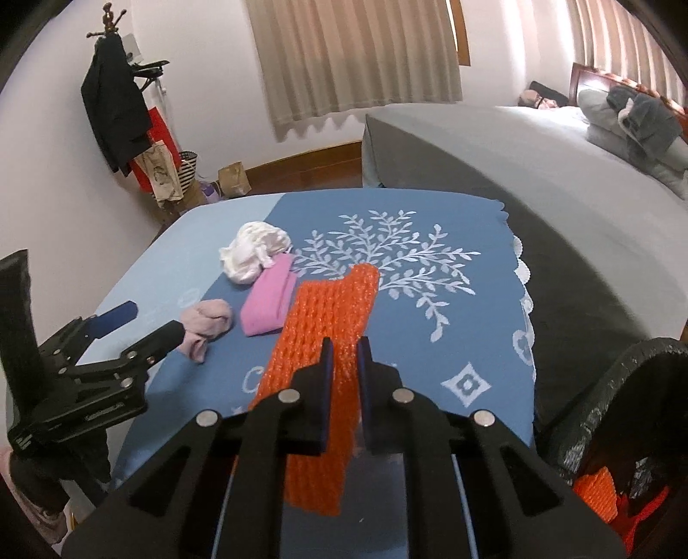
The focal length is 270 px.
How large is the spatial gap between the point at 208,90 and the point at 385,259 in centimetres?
205.8

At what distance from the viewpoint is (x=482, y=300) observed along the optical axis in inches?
7.89

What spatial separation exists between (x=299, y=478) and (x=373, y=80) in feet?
7.02

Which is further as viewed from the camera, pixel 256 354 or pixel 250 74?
pixel 250 74

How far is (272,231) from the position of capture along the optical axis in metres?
0.26

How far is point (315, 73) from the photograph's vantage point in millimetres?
1426

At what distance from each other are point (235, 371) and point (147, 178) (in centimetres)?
136.3

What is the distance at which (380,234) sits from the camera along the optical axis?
0.29 m

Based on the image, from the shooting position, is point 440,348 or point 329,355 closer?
point 329,355

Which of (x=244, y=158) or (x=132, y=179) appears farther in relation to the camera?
(x=244, y=158)

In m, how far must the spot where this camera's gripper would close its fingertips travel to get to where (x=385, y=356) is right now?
0.06

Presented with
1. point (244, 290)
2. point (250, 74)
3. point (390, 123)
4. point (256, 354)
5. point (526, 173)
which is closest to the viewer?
point (256, 354)

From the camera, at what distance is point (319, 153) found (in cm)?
190.8

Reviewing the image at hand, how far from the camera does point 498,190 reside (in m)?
0.50

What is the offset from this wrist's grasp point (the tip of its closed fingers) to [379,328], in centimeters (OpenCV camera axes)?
(2.6, -0.1, 7.2)

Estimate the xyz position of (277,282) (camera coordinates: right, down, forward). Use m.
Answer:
(-0.061, 0.000, 0.231)

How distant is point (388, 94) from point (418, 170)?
1.21 m

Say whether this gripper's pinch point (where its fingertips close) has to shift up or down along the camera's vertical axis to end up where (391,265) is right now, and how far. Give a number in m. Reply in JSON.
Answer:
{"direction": "up", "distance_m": 0.053}

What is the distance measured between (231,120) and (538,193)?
2.01 m

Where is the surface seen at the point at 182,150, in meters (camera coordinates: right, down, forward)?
(-1.297, -1.045, 1.610)

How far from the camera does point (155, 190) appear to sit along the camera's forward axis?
1.03 metres

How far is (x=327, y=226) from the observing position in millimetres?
320

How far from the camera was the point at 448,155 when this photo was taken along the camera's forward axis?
0.67 meters

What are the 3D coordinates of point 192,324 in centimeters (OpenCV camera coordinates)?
(-13.0, 3.6, 19.6)

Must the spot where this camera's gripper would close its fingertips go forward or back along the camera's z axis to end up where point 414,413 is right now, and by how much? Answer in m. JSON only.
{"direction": "back", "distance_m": 0.062}

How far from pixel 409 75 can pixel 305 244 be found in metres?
2.01

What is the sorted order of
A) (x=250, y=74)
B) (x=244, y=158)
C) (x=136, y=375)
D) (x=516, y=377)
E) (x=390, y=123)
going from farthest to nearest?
(x=244, y=158), (x=250, y=74), (x=390, y=123), (x=516, y=377), (x=136, y=375)
